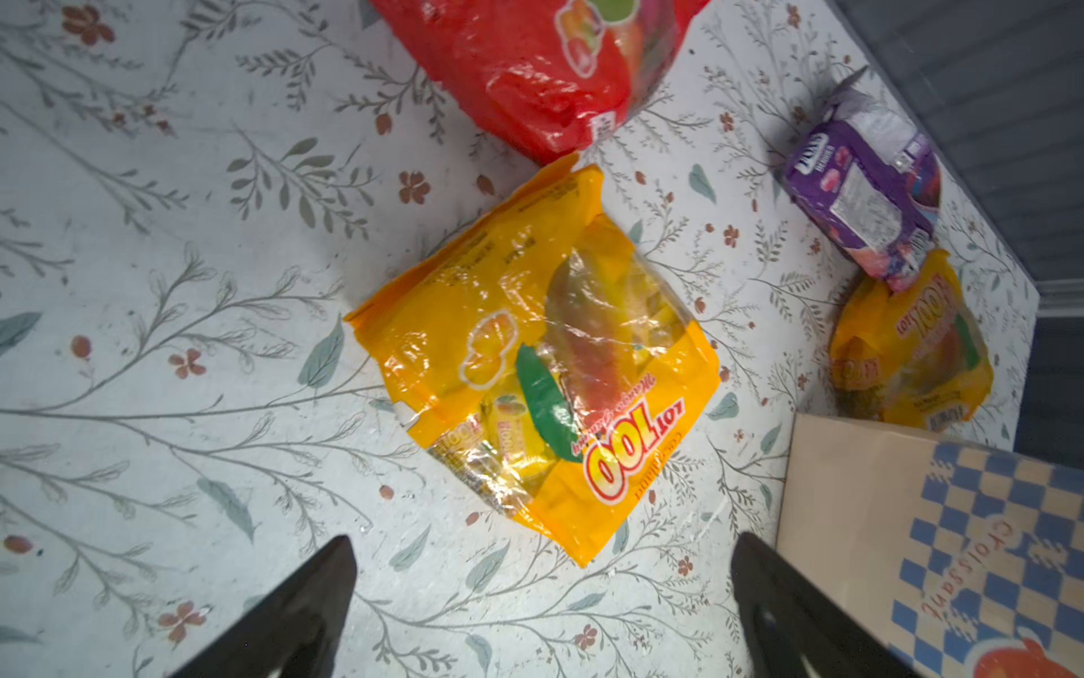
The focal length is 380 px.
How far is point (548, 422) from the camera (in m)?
0.185
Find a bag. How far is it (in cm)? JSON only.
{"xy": [931, 530], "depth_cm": 22.2}
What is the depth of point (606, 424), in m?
0.196
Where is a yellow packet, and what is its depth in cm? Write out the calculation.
Position in the image: (912, 373)
Edges: (833, 382), (976, 325)
Size in pixels = √((976 − 833)² + (382 − 325)²) = 154 px
Actual size ≈ 13.4 cm
Depth = focal length × actual size / size in pixels = 380 × 13.4 / 154 = 33.1 cm
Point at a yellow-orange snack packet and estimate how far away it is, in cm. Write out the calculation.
Position in the image: (543, 354)
Edges: (440, 460), (669, 289)
Size in pixels = √((669 − 440)² + (460 − 289)²) = 286 px
Actual size ≈ 13.9 cm
Depth = focal length × actual size / size in pixels = 380 × 13.9 / 286 = 18.5 cm
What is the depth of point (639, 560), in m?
0.264
